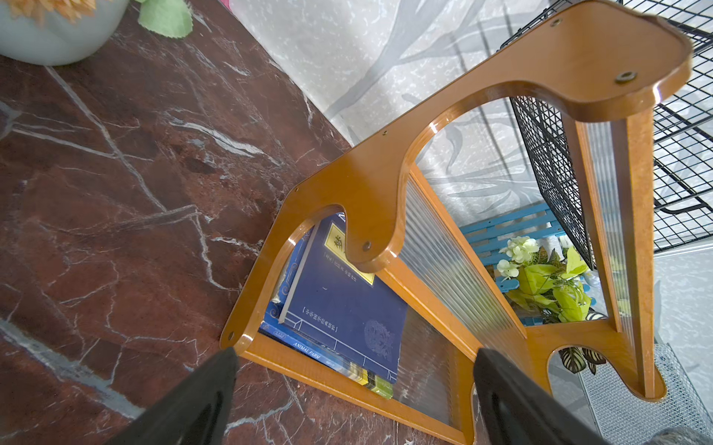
Q: Moving forward 60 millimeters along where it's aimed, does the hand stay short of the blue books @ (339, 304)? Reply YES or NO.
A: YES
Q: gripper has to go right for the blue books @ (339, 304)? Reply YES or NO.
A: NO
